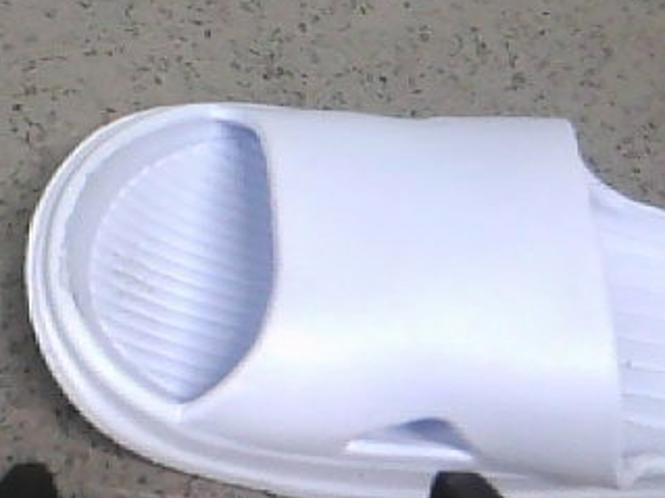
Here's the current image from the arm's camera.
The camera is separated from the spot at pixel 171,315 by 22.1 cm.
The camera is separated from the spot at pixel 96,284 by 21.3 cm.
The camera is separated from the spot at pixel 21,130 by 25.4 cm.
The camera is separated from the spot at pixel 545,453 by 22.9 cm.
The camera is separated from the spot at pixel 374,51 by 31.9 cm.
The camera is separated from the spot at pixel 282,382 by 21.0 cm.
